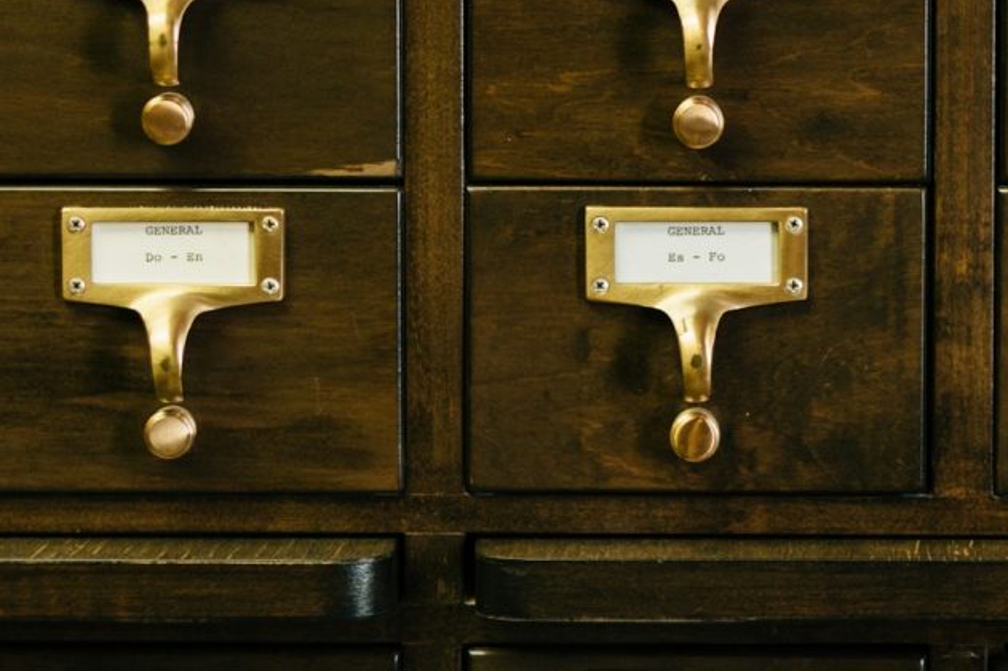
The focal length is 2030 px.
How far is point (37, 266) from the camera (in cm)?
63.8
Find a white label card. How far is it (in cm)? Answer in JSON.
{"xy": [695, 253], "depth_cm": 63.7}
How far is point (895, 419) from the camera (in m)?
0.643
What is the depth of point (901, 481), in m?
0.646
